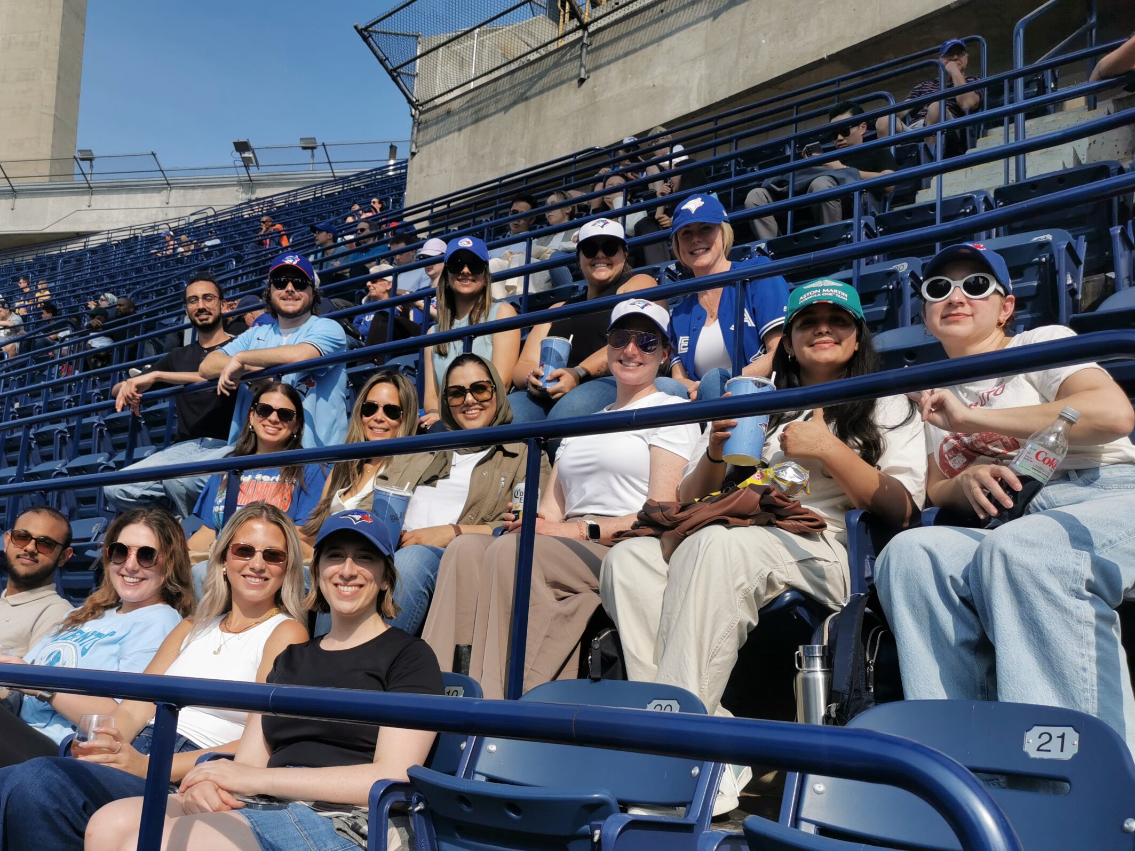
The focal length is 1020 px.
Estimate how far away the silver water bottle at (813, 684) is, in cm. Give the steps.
Opposite edges: (814, 643), (811, 724)
Physical size ≈ 17.6 cm
Size in the image = √((814 − 811)² + (724 − 643)²) = 81 px
Depth = focal length × physical size ÷ size in the image = 1020 × 17.6 ÷ 81 = 221.6 cm
